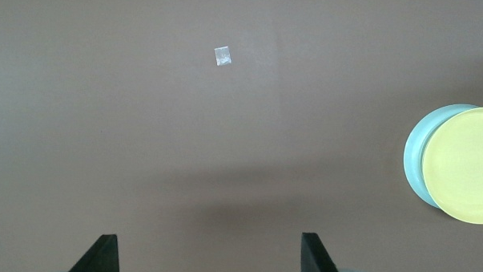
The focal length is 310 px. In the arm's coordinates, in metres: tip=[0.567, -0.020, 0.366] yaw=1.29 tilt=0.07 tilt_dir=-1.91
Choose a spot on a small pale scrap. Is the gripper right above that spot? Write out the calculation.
Small pale scrap: at (222, 53)
Going straight down, the gripper lands at: (237, 140)
Error right in the picture ≈ -0.023 m
Error up in the picture ≈ 0.149 m
Picture right, in the arm's axes = (cos(yaw), sin(yaw)) = (cos(1.29), sin(1.29)) = (0.277, 0.961)
Picture up, in the arm's axes = (-sin(yaw), cos(yaw)) = (-0.961, 0.277)
Move = error right × picture right + error up × picture up = -0.023 × (0.277, 0.961) + 0.149 × (-0.961, 0.277) = (-0.150, 0.019) m
Target = tip + move = (0.567, -0.020) + (-0.150, 0.019) = (0.417, -0.001) m
Length of the move = √((-0.150)² + 0.019²) = 0.151 m
Lined up (within 0.02 m)? 0.151 ≥ 0.02, so no
